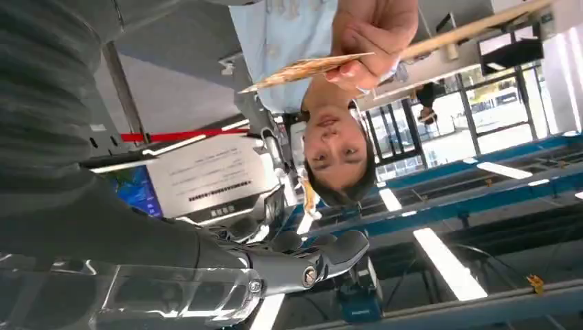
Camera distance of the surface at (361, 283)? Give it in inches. 67.0
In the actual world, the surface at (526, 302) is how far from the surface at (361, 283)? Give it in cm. 90.2
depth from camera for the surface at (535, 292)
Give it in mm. 1625
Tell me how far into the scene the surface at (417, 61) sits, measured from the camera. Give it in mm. 2349
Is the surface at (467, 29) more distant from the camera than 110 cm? yep
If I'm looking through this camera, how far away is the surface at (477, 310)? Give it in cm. 170.9
